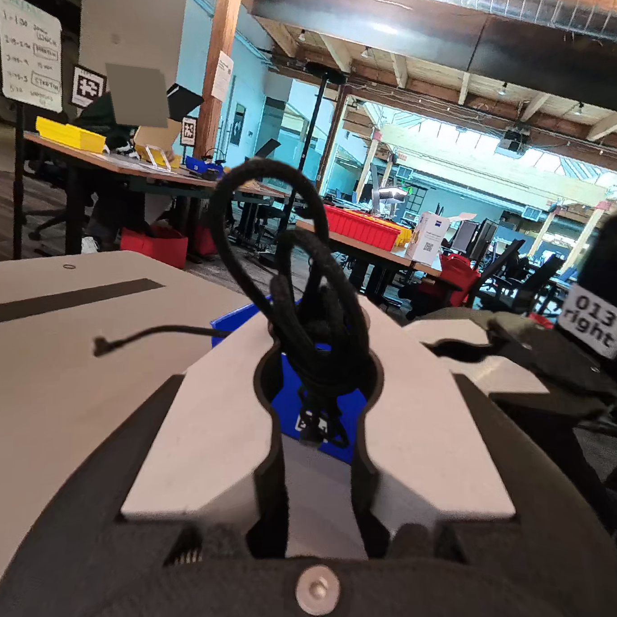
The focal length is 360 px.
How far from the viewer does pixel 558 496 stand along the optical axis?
0.199 ft

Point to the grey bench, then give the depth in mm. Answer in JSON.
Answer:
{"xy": [29, 398], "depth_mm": 360}

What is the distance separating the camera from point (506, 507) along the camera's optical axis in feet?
0.194

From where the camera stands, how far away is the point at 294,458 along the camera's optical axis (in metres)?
0.379

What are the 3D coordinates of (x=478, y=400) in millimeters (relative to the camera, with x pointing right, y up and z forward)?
(40, -22, 82)

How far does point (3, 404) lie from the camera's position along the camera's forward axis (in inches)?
13.52

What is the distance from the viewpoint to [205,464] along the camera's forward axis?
6.9 cm

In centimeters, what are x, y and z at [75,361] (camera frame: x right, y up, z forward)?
(-27.5, -6.5, 43.4)

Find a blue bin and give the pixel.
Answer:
(237, 321)

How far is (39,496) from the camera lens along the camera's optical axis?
0.882ft

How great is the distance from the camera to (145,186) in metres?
2.402

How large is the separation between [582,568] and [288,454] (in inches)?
14.14

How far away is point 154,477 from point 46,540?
0.057ft

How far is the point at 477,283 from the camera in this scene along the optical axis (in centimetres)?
233.5

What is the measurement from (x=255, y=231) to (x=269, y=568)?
5102 millimetres
